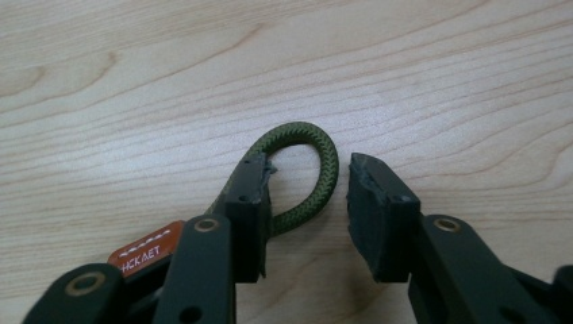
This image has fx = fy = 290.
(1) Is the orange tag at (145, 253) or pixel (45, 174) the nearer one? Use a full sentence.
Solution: In the comparison between the orange tag at (145, 253) and pixel (45, 174), the closer to the camera is the orange tag at (145, 253).
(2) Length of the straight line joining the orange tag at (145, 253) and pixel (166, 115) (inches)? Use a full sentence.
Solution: As the crow flies, the orange tag at (145, 253) to pixel (166, 115) is 2 in.
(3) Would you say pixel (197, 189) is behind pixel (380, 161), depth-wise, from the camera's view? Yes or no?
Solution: yes
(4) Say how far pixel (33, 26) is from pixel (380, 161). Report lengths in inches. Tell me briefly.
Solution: The straight-line distance between pixel (33, 26) and pixel (380, 161) is 6 in.
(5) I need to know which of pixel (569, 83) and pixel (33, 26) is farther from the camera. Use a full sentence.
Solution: Of pixel (569, 83) and pixel (33, 26), the one with the larger depth is pixel (33, 26).
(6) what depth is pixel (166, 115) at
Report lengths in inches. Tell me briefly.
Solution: The camera's distance to pixel (166, 115) comes out to 5 in.
